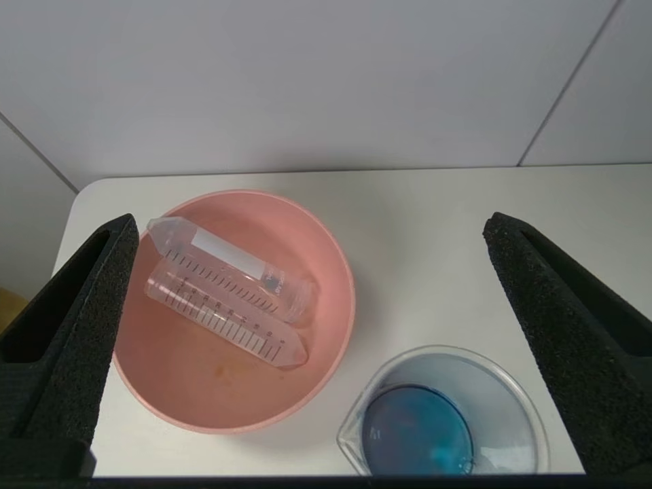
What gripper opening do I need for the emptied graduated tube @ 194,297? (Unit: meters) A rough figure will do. 0.03
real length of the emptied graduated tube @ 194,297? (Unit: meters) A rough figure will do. 0.12
